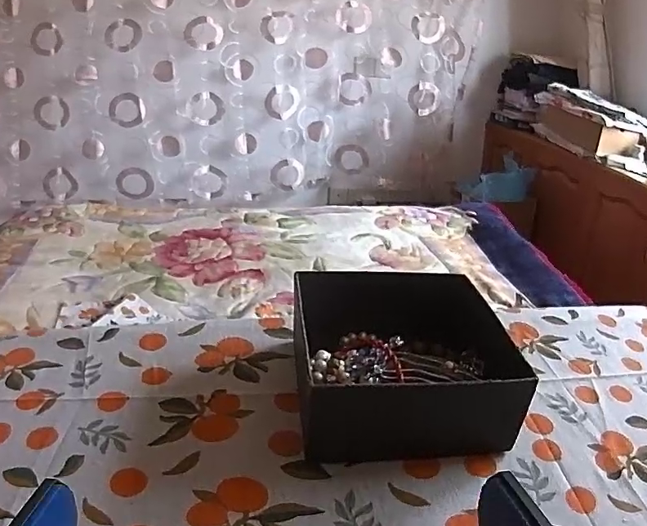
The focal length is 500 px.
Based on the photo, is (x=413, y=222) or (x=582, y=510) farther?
(x=413, y=222)

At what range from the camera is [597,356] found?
37.8 centimetres

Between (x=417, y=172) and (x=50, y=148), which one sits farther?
(x=417, y=172)

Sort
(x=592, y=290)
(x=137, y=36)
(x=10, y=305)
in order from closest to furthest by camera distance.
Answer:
(x=10, y=305) → (x=592, y=290) → (x=137, y=36)

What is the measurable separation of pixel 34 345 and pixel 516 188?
6.276 feet

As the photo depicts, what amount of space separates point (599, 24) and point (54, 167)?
242.7 centimetres

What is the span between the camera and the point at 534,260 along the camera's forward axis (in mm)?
1239

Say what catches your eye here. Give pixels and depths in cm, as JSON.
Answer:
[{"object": "black box", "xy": [415, 421], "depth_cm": 25.3}]

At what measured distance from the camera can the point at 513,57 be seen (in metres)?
2.114

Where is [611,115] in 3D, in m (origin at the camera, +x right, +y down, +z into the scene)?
(1.034, -0.563, 1.546)

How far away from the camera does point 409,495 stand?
0.803 ft

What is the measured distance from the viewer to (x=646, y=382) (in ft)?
1.144

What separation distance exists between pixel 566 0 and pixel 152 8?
73.04 inches

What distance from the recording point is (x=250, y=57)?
194.1 cm

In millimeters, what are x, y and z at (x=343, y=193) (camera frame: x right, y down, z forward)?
(92, -317, 2264)

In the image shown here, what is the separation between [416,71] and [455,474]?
2093mm

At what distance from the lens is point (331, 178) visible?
222.8 cm

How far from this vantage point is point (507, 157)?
213.2 cm
